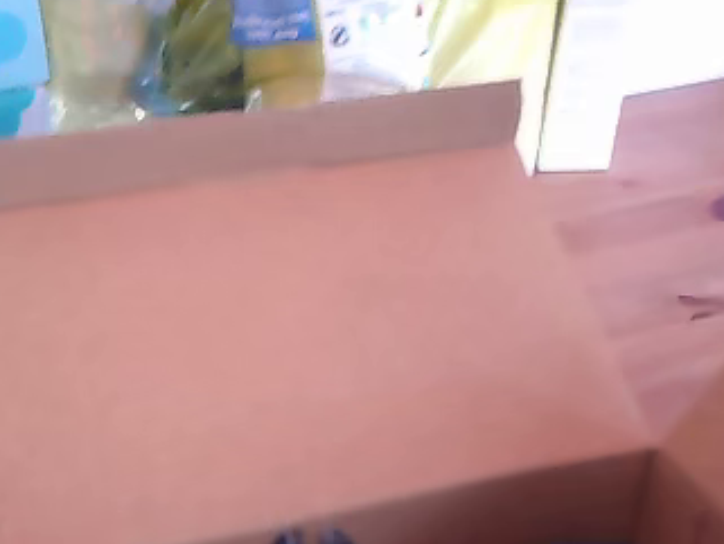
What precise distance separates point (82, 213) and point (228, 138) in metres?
0.062

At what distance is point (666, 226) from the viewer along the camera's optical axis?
0.722m

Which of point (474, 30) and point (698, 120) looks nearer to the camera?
point (474, 30)

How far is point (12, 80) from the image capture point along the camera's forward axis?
592 mm

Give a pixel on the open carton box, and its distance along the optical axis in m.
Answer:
[262,355], 0.358 m

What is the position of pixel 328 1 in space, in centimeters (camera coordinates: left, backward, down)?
(2.1, -63.3, -16.4)

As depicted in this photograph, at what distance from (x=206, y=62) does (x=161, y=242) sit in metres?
0.304

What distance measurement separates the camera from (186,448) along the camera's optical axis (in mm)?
334

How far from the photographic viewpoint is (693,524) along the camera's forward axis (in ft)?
1.144

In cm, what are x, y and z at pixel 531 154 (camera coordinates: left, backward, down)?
(-12.6, -79.1, -8.8)

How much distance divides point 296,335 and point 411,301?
0.154 feet

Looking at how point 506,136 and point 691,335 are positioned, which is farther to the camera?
point 691,335

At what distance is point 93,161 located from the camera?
1.215 feet

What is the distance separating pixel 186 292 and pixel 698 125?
0.640 metres

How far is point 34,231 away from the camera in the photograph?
1.194ft

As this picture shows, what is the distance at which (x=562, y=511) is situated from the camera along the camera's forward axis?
0.373 meters

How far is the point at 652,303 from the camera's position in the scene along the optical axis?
2.073 ft

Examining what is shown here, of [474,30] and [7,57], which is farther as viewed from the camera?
[474,30]
